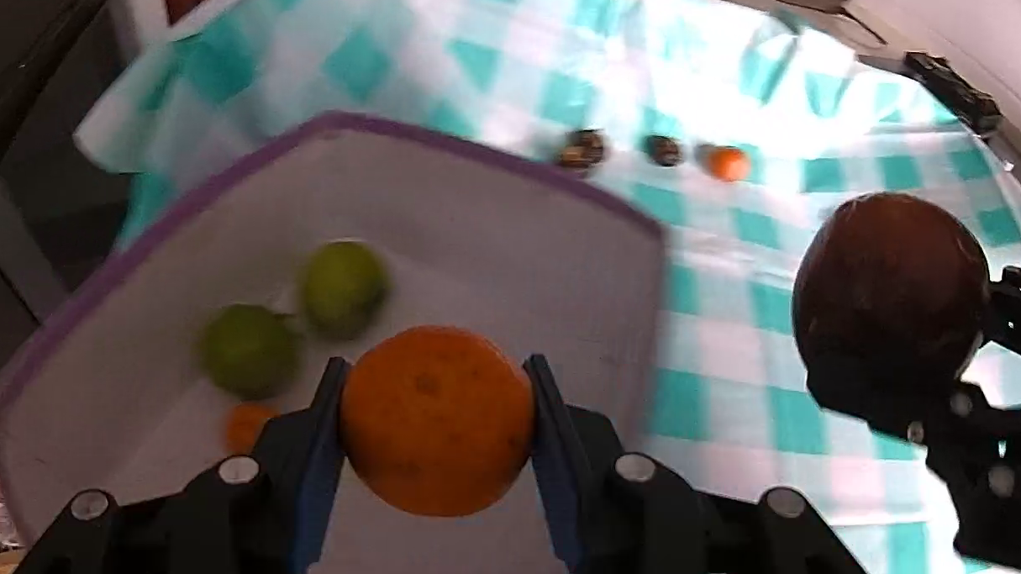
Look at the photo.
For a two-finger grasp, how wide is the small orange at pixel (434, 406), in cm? 3.8
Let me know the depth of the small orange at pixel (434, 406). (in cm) 9.3
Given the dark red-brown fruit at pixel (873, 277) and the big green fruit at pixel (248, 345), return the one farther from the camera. big green fruit
